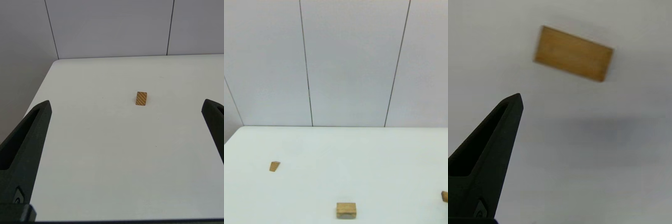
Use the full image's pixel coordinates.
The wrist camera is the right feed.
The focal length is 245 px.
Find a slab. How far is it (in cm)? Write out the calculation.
Pixel: (573, 53)
Edges: (538, 43), (608, 65)
Size in pixels = √((608 - 538)² + (65 - 43)²) = 73 px
Actual size ≈ 6.0 cm
Distance from the camera = focal length · actual size / size in pixels = 245 · 6.0 / 73 = 20.1 cm
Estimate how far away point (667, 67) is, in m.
0.23
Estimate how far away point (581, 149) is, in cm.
24.4
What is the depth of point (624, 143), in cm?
24.9
